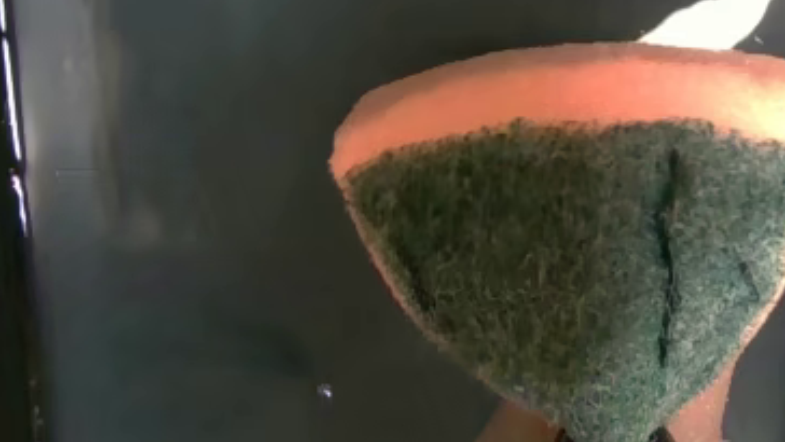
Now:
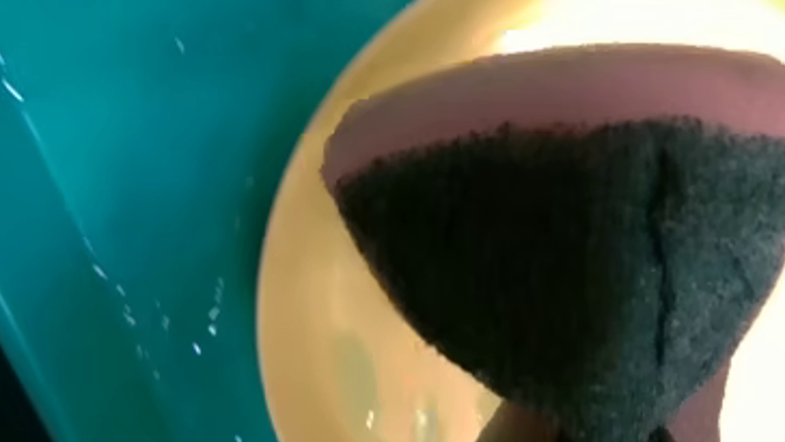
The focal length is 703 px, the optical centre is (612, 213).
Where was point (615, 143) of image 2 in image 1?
moved
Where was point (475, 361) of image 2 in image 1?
on the gripper
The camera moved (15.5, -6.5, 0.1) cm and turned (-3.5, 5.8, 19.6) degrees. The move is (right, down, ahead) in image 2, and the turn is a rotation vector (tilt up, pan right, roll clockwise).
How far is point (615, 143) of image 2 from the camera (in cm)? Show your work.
In image 1: it moved, so can't triangulate
Estimated depth: about 6.9 cm
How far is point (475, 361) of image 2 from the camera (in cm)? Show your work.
In image 1: it moves with the camera, so can't triangulate
Estimated depth: about 7.6 cm
